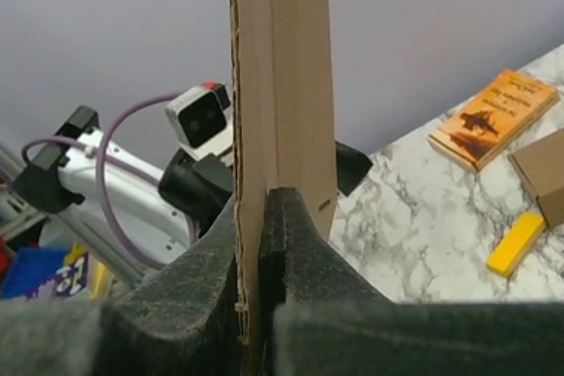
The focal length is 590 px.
**Question:** Hit the orange booklet sideways toward the farthest side edge of the frame. Which way is that, right or left?
**Answer:** left

**Question:** To move the orange booklet to the centre of the picture, should it be slid left or right?
**Answer:** left

**Question:** Within the frame, could more equal-width items be lined up side by side to the right of the small yellow block at (511, 249) than to its left?
**Answer:** no

